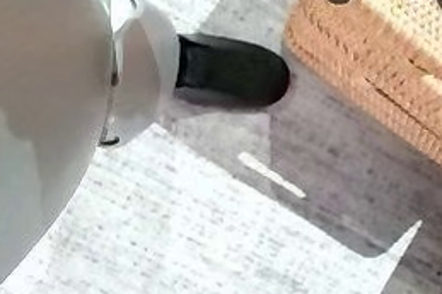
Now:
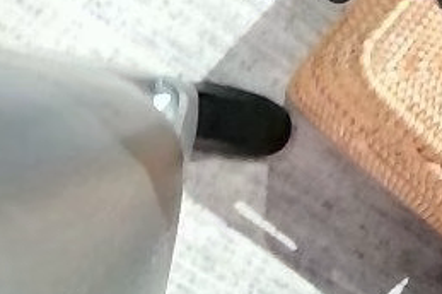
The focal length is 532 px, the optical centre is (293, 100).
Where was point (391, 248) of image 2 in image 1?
[402, 191]
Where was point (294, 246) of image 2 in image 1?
[302, 194]
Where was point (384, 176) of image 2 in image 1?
[388, 116]
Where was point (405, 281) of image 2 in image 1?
[418, 223]
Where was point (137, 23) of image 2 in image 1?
out of view
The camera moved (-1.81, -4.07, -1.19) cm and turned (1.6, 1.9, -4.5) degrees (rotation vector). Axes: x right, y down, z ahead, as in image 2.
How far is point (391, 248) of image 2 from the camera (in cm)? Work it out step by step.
Match in image 1: (402, 191)
Lens distortion: small
Corrected for the turn = (402, 191) rotated by (-1.6, -1.9, 4.5) degrees = (376, 213)
Disparity in y = 213 - 248 = -35 px
Pixels from centre = 213 - 100 = 113 px
Depth = (focal length · move down - pixels from centre · move ahead) / disparity = (532 · (-4.07) - 113 · (-1.19)) / (-35) = (-2165.24 - (-134.47)) / (-35) = -2030.77 / (-35) = 58.0 cm
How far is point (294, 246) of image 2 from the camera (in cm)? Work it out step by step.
Match in image 1: (302, 194)
Lens distortion: small
Corrected for the turn = (302, 194) rotated by (-1.6, -1.9, 4.5) degrees = (276, 209)
Disparity in y = 209 - 246 = -37 px
Pixels from centre = 209 - 100 = 109 px
Depth = (focal length · move down - pixels from centre · move ahead) / disparity = (532 · (-4.07) - 109 · (-1.19)) / (-37) = (-2165.24 - (-129.71)) / (-37) = -2035.53 / (-37) = 55.0 cm
